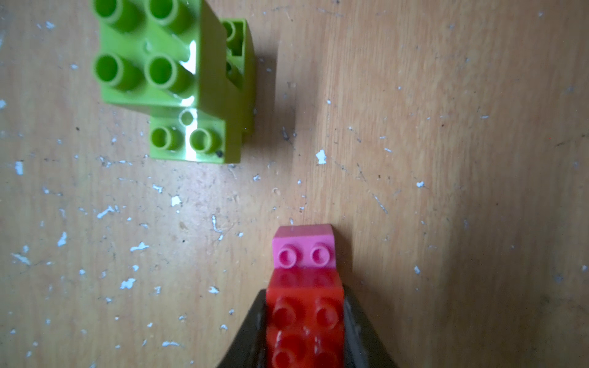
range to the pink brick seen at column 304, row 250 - 9.4 cm.
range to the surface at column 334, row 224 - 12.0 cm.
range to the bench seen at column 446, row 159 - 11.4 cm.
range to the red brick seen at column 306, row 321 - 7.6 cm.
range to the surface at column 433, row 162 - 11.4 cm.
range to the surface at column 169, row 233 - 12.6 cm.
